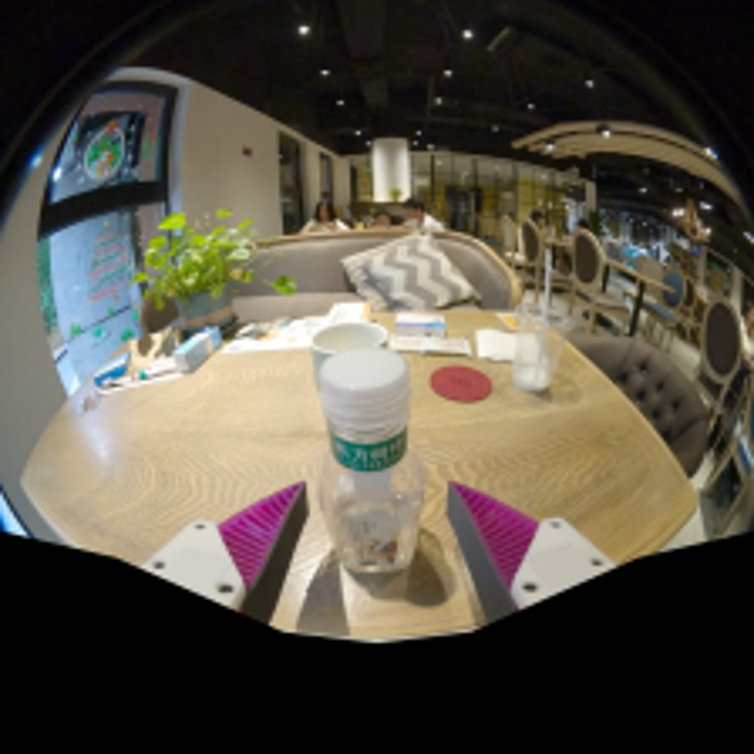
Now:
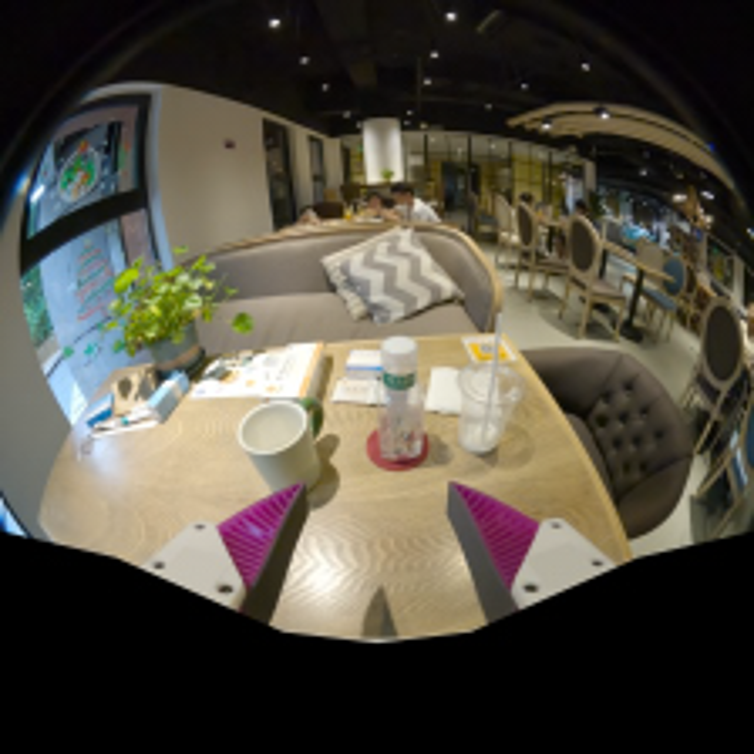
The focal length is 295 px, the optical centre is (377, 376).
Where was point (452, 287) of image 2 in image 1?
[469, 289]
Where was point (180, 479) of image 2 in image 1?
[211, 420]
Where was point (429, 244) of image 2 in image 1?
[446, 249]
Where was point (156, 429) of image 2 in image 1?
[180, 380]
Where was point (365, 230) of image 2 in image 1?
[385, 234]
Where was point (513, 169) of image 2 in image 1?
[516, 193]
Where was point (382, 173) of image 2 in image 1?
[389, 192]
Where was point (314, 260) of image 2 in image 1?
[334, 261]
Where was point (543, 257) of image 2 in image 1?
[548, 273]
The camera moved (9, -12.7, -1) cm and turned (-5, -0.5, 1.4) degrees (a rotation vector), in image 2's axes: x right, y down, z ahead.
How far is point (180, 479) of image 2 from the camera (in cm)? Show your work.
In image 1: (211, 420)
Lens distortion: too large to triangulate
Depth: about 35.9 cm
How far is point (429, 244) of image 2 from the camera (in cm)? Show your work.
In image 1: (446, 249)
Lens distortion: too large to triangulate
Depth: about 130.5 cm
